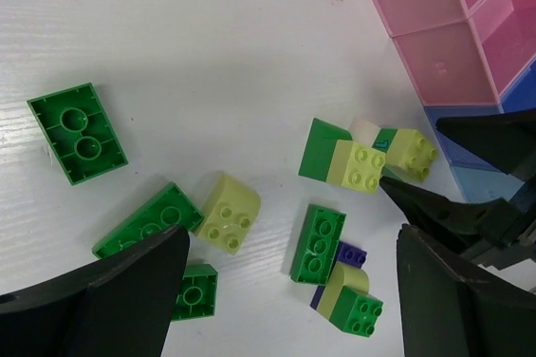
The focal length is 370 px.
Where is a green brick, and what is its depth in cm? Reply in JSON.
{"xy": [71, 117], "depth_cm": 19.8}
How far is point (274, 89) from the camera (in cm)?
27.5
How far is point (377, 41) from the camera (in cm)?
31.5
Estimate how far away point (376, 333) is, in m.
0.378
